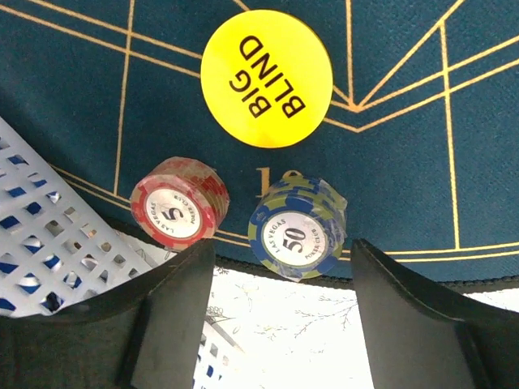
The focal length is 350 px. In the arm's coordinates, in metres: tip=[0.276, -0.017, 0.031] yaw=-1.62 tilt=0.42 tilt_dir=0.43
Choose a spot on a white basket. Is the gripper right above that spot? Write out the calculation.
White basket: at (36, 254)
Spot straight below the gripper: (284, 242)
Offset right in the image ≈ -0.094 m
Offset up in the image ≈ 0.001 m
Image right, in the arm's axes = (cos(yaw), sin(yaw)) = (cos(-1.62), sin(-1.62)) = (-0.049, -0.999)
Image up, in the arm's axes = (-sin(yaw), cos(yaw)) = (0.999, -0.049)
Move = offset right * image right + offset up * image up = -0.094 * (-0.049, -0.999) + 0.001 * (0.999, -0.049) = (0.006, 0.094) m
New position = tip + move = (0.276, -0.017) + (0.006, 0.094) = (0.282, 0.077) m
Distance to move = sqrt(0.006^2 + 0.094^2) = 0.094 m
Lined up (within 0.02 m)? 0.094 >= 0.02, so no
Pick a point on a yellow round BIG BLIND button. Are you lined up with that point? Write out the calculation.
Yellow round BIG BLIND button: at (267, 72)
Spot straight below the gripper: (284, 242)
Offset right in the image ≈ -0.008 m
Offset up in the image ≈ 0.067 m
Image right, in the arm's axes = (cos(yaw), sin(yaw)) = (cos(-1.62), sin(-1.62)) = (-0.049, -0.999)
Image up, in the arm's axes = (-sin(yaw), cos(yaw)) = (0.999, -0.049)
Move = offset right * image right + offset up * image up = -0.008 * (-0.049, -0.999) + 0.067 * (0.999, -0.049) = (0.067, 0.005) m
New position = tip + move = (0.276, -0.017) + (0.067, 0.005) = (0.343, -0.012) m
Distance to move = sqrt(0.067^2 + 0.005^2) = 0.067 m
Lined up (within 0.02 m)? 0.067 >= 0.02, so no
